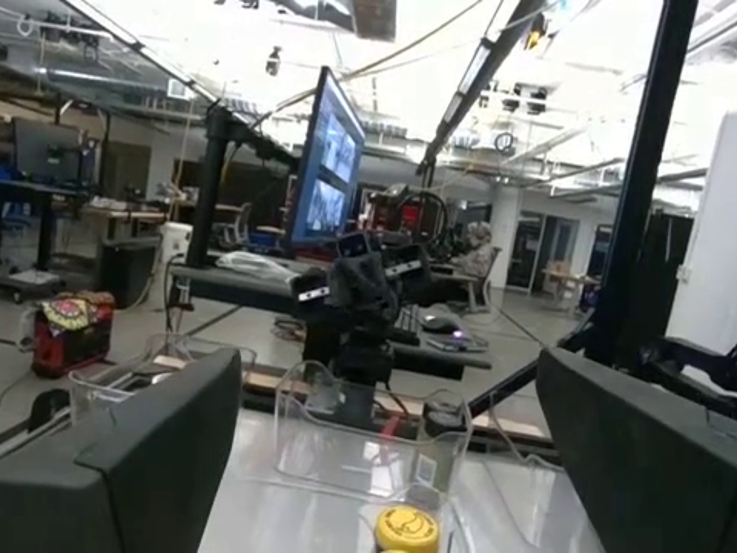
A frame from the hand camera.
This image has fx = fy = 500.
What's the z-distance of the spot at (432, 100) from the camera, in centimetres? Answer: 523.9
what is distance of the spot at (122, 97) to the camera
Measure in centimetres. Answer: 526.3
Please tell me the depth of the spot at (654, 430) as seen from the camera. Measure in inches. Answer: 2.9
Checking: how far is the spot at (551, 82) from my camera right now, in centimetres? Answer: 542.4
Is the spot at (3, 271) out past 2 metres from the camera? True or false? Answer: true
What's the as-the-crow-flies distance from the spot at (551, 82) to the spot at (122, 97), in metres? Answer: 4.642
